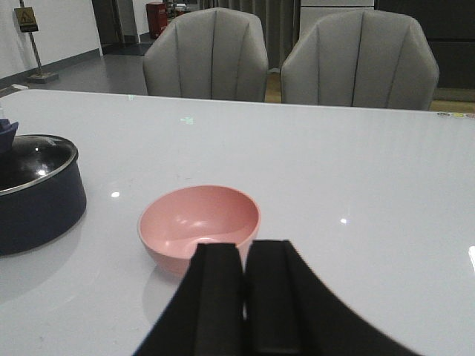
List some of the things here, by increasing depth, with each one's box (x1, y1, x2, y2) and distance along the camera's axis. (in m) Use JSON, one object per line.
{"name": "pink bowl", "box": [138, 185, 261, 275], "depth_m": 0.430}
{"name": "black pot", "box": [0, 135, 86, 255], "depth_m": 0.434}
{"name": "gray chair", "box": [281, 10, 439, 110], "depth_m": 1.207}
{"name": "gray chair", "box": [143, 8, 268, 102], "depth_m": 1.381}

